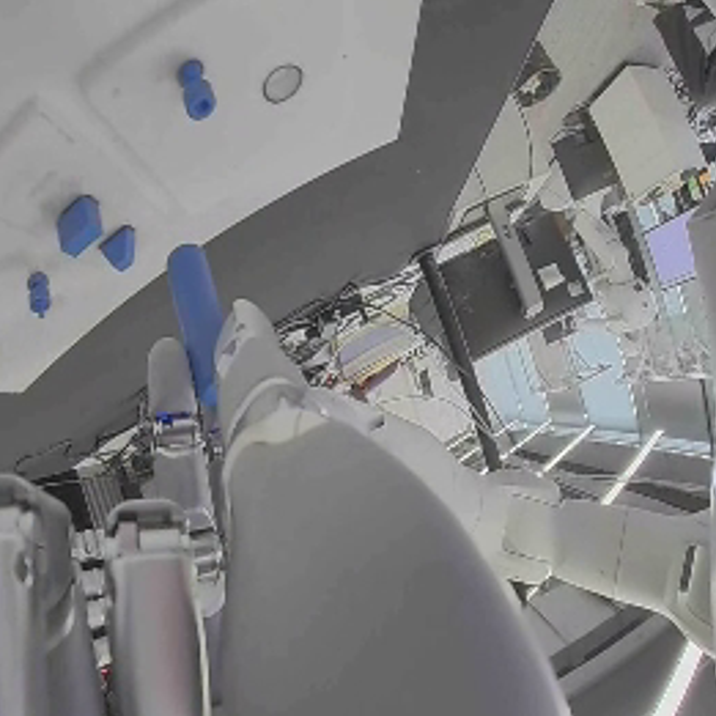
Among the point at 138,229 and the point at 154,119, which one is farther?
the point at 138,229

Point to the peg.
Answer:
(190, 300)

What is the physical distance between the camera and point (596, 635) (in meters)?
2.523

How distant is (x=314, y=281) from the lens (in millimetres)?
498

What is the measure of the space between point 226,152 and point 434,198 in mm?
299

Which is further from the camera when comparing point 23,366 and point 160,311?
point 160,311

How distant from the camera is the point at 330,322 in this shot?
0.630 meters

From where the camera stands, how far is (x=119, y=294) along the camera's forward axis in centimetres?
26.1

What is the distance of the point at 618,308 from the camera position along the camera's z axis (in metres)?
2.812

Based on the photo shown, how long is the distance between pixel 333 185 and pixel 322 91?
10.8 cm

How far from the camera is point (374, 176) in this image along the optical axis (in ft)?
1.099

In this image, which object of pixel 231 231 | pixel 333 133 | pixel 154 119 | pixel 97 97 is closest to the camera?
pixel 97 97

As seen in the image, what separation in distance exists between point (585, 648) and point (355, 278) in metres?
3.506

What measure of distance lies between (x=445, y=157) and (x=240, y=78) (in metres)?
0.252

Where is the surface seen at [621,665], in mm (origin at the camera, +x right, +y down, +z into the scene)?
(2279, 1827, 2184)

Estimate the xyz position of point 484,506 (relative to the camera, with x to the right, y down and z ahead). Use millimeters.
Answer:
(149, 130, 401)

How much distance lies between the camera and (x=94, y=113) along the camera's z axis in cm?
12.8

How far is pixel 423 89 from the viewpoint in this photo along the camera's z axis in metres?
0.252
